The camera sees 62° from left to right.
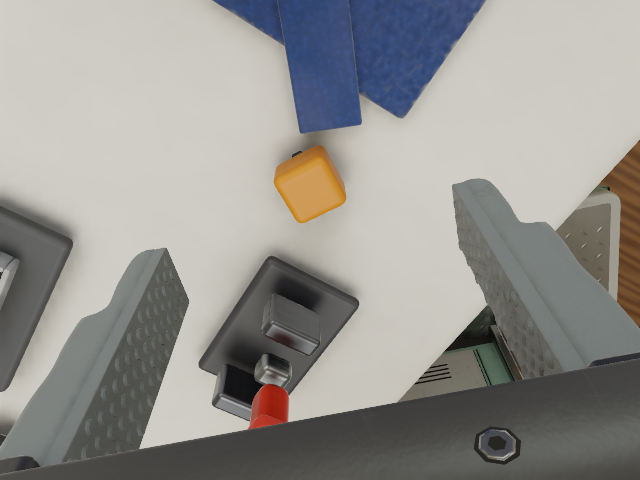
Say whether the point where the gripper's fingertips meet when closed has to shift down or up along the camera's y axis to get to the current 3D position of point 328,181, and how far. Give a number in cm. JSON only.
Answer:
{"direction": "up", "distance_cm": 2.9}

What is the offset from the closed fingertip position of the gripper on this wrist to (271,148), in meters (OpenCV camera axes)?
(-0.022, -0.047, 0.112)

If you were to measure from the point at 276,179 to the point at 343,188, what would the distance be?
3.3cm

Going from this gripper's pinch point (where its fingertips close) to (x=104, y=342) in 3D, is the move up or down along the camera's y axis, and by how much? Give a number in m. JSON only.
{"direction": "down", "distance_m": 0.020}

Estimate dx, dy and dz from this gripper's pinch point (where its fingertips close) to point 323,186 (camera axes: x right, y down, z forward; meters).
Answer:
(0.004, -0.027, 0.098)

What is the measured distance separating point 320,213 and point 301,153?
3.1 centimetres

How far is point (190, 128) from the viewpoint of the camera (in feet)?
0.849

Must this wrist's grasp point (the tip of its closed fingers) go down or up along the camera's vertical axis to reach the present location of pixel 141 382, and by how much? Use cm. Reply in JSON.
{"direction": "down", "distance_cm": 3.0}

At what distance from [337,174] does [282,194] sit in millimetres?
29

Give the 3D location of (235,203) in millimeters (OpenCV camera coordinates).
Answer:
(-44, -19, 278)

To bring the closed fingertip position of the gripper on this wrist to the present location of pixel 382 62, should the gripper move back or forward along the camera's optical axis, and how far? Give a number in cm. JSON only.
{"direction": "forward", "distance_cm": 8.7}

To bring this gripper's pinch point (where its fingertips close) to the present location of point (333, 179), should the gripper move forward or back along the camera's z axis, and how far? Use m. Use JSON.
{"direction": "forward", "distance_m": 0.098}

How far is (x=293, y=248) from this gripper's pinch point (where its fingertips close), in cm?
14.0

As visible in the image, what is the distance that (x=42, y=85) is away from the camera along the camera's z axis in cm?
24.8

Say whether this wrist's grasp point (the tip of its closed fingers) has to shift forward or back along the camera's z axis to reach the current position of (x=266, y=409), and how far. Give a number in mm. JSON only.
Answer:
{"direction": "forward", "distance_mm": 94}

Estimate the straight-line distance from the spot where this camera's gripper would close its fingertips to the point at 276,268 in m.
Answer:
0.133

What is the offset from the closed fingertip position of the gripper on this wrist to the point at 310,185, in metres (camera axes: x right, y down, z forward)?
(-0.003, -0.027, 0.098)

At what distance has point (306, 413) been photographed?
1.154 feet

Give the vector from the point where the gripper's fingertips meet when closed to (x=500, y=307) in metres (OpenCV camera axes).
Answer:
(0.040, 0.013, -0.041)

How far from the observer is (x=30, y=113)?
25.4 centimetres
